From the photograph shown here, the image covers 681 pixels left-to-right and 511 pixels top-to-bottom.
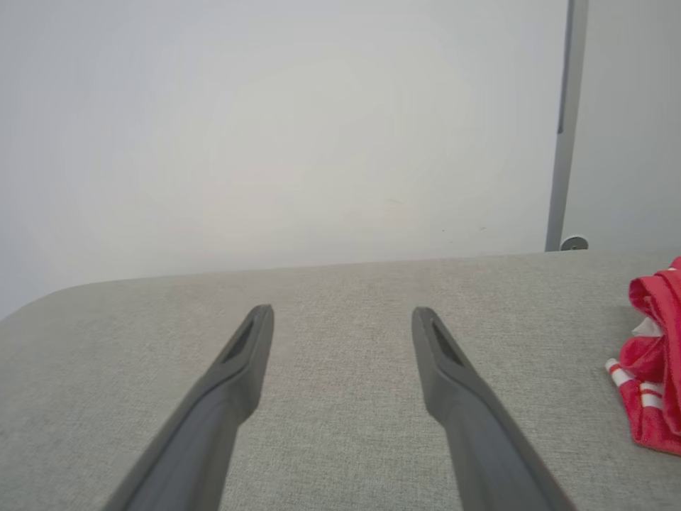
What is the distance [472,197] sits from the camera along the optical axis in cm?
57.6

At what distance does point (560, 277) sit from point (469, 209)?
27.2 cm

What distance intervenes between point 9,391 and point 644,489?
0.515 metres

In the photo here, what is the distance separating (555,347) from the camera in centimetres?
24.7

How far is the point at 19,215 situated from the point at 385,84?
0.918 metres

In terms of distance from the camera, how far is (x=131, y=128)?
65.8 cm

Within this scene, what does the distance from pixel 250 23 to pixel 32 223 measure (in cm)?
74.3

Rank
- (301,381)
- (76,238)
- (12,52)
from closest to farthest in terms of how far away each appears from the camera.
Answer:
1. (301,381)
2. (12,52)
3. (76,238)

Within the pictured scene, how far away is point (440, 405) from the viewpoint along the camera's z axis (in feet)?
0.262

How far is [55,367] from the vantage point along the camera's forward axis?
34.6cm

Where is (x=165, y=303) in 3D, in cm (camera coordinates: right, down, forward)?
(-22.0, 6.0, 43.2)

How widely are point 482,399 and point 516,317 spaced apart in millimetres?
242

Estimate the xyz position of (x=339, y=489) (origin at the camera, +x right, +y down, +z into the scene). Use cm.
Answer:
(-0.1, 13.1, 18.4)

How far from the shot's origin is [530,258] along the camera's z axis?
382 mm

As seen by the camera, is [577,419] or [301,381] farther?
[301,381]

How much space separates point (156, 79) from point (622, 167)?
0.775 meters

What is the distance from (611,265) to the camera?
13.41 inches

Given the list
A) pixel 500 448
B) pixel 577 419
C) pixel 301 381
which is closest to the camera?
pixel 500 448

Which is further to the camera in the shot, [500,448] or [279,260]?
[279,260]

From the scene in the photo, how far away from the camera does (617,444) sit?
17.8cm

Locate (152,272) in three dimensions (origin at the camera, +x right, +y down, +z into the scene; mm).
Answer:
(-447, 40, 818)

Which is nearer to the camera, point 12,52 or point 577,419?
point 577,419

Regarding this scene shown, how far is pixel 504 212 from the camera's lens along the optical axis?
575 mm
